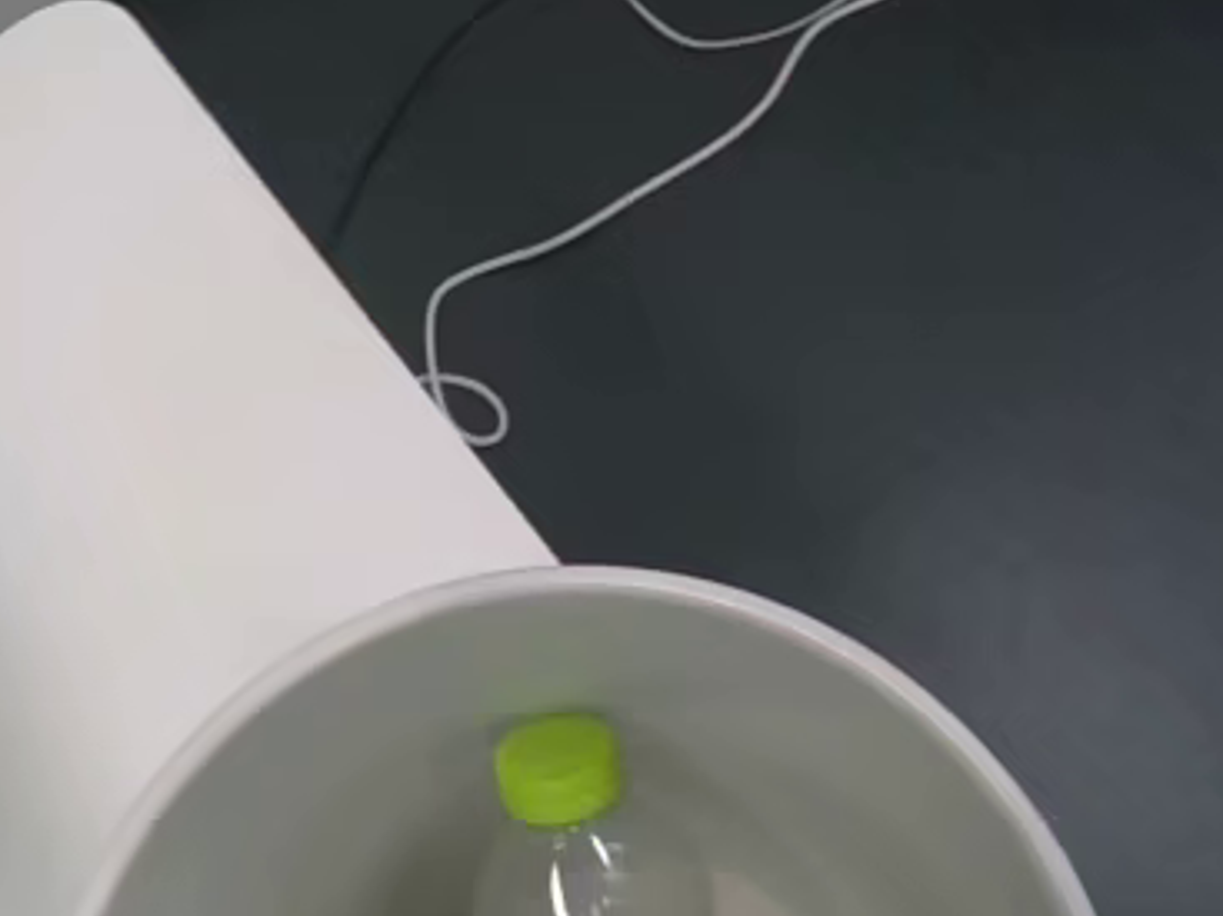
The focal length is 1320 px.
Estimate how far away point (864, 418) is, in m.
1.33
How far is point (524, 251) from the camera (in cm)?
144.7
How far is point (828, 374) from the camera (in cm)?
134.8
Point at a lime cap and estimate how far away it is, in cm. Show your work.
Location: (571, 764)
Opposite edges: (497, 780), (621, 759)
Apparent size = √((621 − 497)² + (780 − 759)²) = 126 px
True size ≈ 3.1 cm
Distance = focal length × true size / apparent size = 1320 × 3.1 / 126 = 32.5 cm
